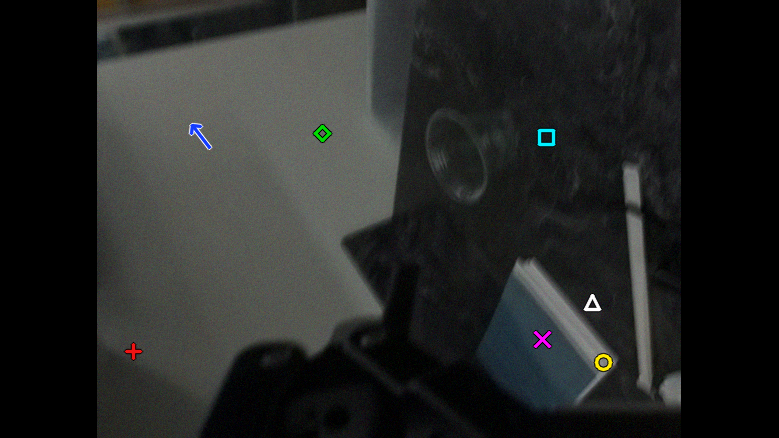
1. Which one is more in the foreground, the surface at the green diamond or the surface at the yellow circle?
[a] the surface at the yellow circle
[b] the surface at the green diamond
[a] the surface at the yellow circle
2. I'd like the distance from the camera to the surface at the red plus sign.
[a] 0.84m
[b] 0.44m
[a] 0.84m
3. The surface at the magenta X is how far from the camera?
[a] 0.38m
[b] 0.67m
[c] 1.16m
[b] 0.67m
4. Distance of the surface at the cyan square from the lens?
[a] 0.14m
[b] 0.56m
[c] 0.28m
[b] 0.56m
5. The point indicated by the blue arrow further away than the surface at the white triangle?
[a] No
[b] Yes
[b] Yes
